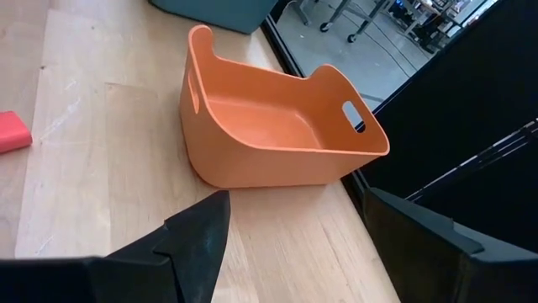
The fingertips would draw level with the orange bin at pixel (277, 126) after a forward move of 23.3 cm.
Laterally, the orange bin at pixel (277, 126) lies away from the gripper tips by 0.2 cm to the left.
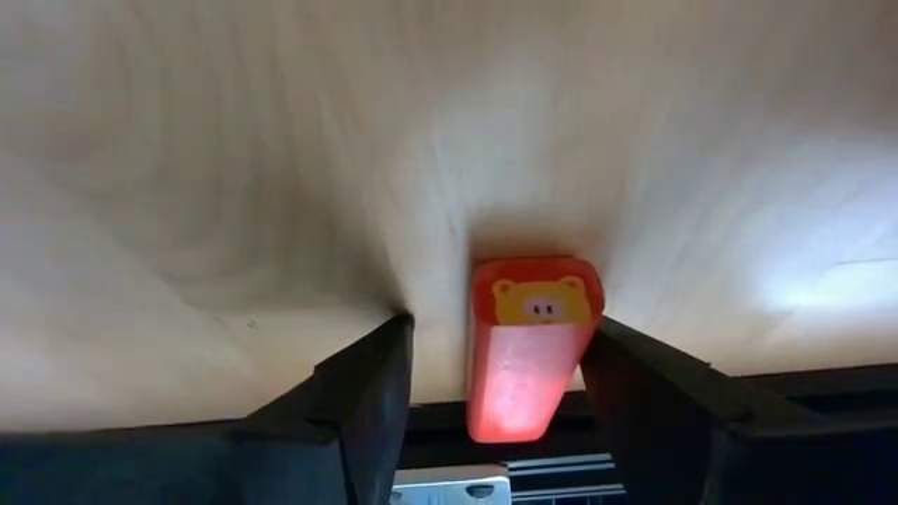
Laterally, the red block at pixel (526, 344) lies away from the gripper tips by 0.4 cm to the right.
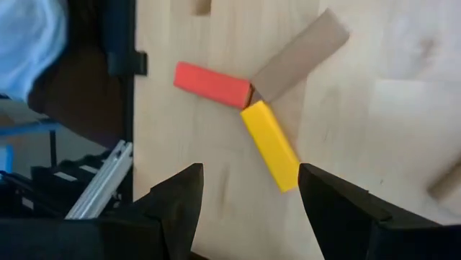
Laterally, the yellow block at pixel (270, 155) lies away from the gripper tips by 2.0 cm to the right.
